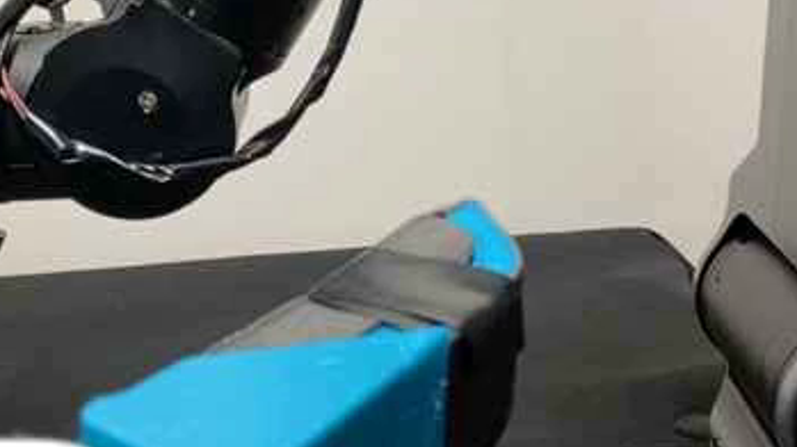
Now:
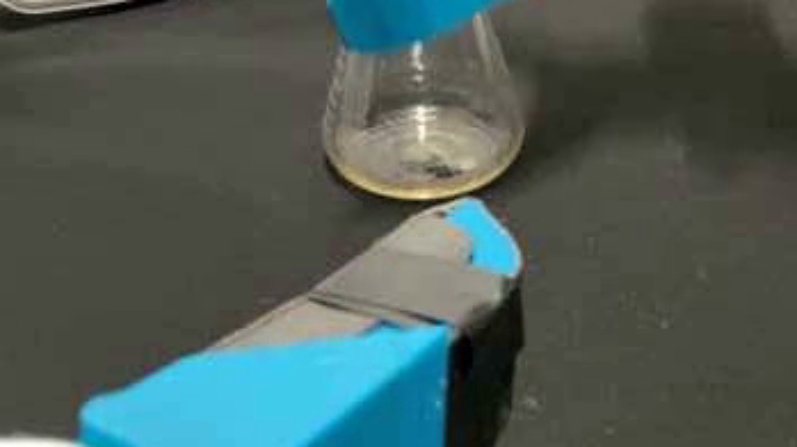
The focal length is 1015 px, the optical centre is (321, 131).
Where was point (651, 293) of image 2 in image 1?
out of view
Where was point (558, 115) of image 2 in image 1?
out of view
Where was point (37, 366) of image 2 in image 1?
out of view
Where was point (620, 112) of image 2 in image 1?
out of view
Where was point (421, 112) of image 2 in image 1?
out of view
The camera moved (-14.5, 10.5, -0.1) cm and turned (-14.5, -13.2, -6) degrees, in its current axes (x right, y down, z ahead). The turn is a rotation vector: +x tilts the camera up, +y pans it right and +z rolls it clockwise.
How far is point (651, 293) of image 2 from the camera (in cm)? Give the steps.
Same point in image 1: out of view, so can't triangulate
Depth by eye ≈ 32.8 cm
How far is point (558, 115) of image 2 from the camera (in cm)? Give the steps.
Same point in image 1: out of view, so can't triangulate
Depth by eye ≈ 44.1 cm
